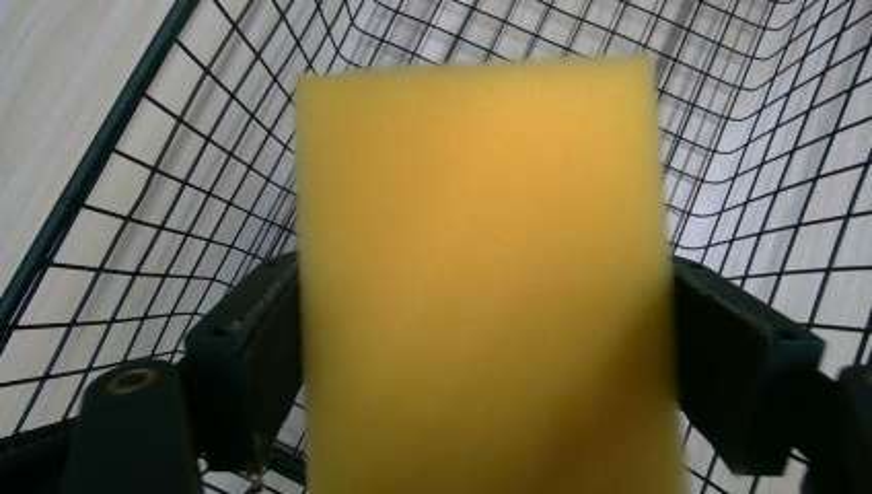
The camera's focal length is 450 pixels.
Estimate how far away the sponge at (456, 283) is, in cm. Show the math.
Actual size ≈ 6.8 cm
Edge pixels: (300, 291), (670, 274)
Apparent size = √((670 − 300)² + (291 − 274)²) = 370 px
Distance = focal length × actual size ÷ apparent size = 450 × 6.8 ÷ 370 = 8.3 cm
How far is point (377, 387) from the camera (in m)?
0.080
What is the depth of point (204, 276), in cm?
15.6
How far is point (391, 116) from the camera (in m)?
0.080
